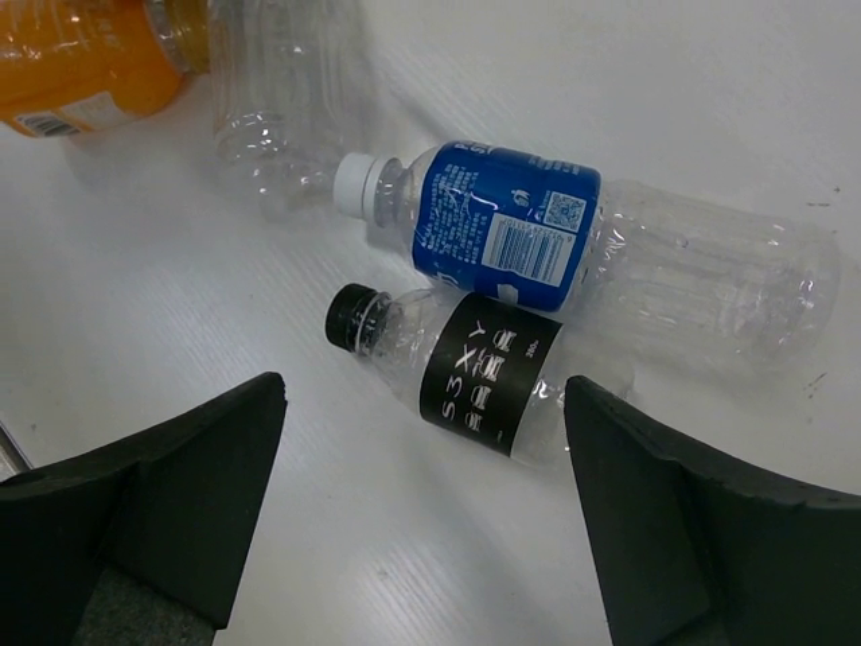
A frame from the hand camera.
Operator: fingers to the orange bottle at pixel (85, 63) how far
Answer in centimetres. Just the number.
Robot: 24.8
